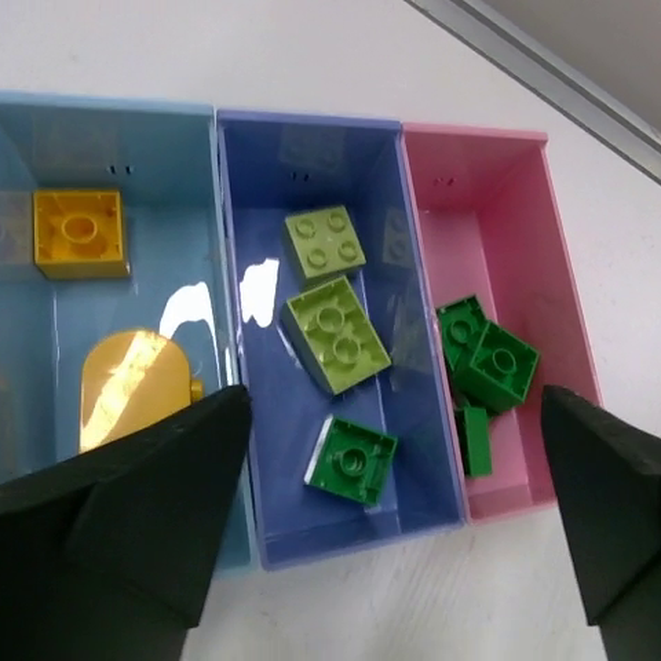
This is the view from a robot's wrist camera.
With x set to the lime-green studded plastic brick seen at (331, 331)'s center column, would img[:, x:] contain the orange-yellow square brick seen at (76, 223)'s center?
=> No
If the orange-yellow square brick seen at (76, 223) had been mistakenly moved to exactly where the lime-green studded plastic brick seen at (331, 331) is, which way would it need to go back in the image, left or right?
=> Left
